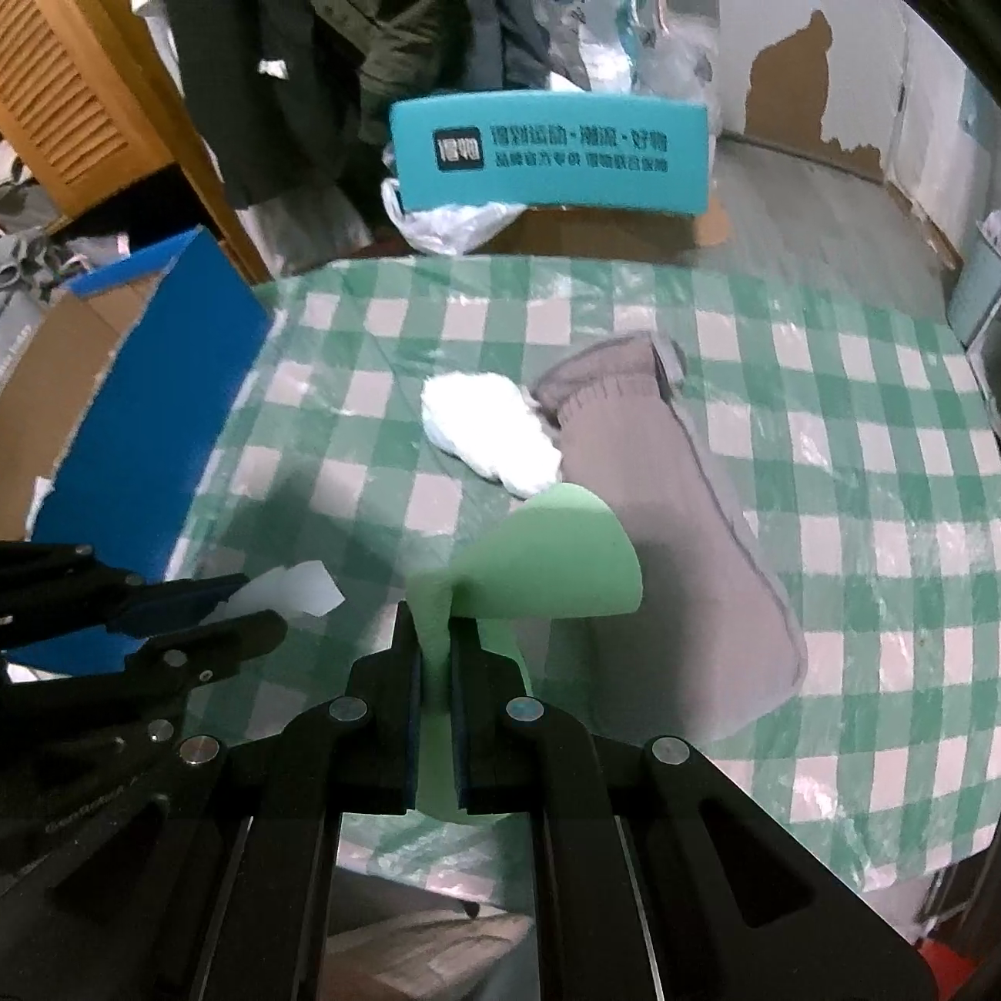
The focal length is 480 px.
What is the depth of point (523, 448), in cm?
23.6
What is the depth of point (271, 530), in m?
0.275
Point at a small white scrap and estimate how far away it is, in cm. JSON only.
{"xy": [473, 415], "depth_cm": 24.7}
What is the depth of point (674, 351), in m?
0.205
